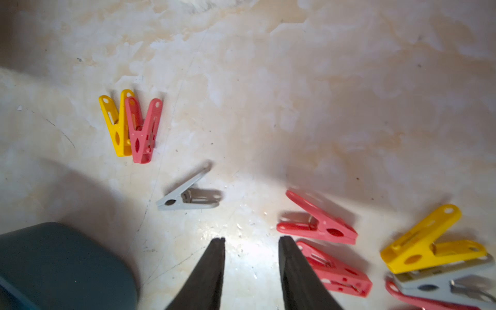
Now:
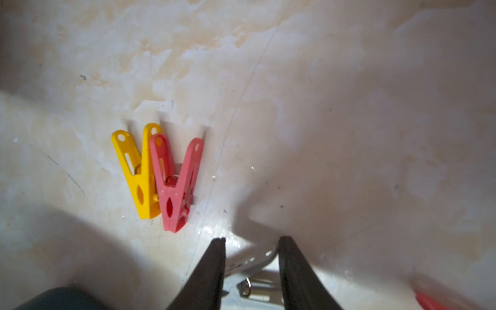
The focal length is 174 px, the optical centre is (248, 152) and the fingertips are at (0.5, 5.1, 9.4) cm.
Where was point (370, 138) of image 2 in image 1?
[260, 97]
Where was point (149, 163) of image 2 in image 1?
[124, 115]
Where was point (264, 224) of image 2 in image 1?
[201, 157]
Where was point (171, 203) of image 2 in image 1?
[138, 142]
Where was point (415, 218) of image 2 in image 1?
[285, 144]
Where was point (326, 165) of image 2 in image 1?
[237, 115]
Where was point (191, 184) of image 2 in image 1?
[153, 131]
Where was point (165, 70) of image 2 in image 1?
[138, 55]
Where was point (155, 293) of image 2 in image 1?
[127, 219]
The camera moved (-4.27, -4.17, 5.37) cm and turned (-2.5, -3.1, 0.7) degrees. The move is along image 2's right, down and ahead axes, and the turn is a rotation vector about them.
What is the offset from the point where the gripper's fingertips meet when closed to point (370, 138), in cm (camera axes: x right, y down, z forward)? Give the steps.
Match in image 1: (260, 97)
Lens distortion: small
Corrected for the turn = (260, 97) rotated by (2.5, 3.1, -0.7) degrees = (269, 88)
Parallax in x = 269 - 370 = -101 px
Pixels from centre = 269 - 248 = 21 px
Depth = (focal length * move right - pixels from centre * move ahead) / parallax = (174 * (-4.27) - 21 * 5.37) / (-101) = (-742.98 - 112.77) / (-101) = -855.75 / (-101) = 8.5 cm
Right of the camera = (x - centre x) * depth / focal length = (370 - 248) * 8.5 / 174 = 6.0 cm
Down from the camera = (y - centre y) * depth / focal length = (138 - 152) * 8.5 / 174 = -0.7 cm
From the fingertips = (right, down, depth) - fingertips = (6.0, -0.7, 8.5) - (0.5, 5.1, 9.4) = (5.5, -5.8, -0.9) cm
Between the fingers? no
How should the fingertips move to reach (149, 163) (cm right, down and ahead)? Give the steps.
Match in image 1: (124, 115)
Lens distortion: small, but non-square pixels can throw off triangulation
Estimated depth ≈ 10.4 cm
Right of the camera = (x - centre x) * depth / focal length = (149 - 248) * 10.4 / 174 = -5.9 cm
Down from the camera = (y - centre y) * depth / focal length = (163 - 152) * 10.4 / 174 = 0.7 cm
From the fingertips = (right, down, depth) - fingertips = (-5.9, 0.7, 10.4) - (0.5, 5.1, 9.4) = (-6.4, -4.4, 1.0) cm
Between the fingers? no
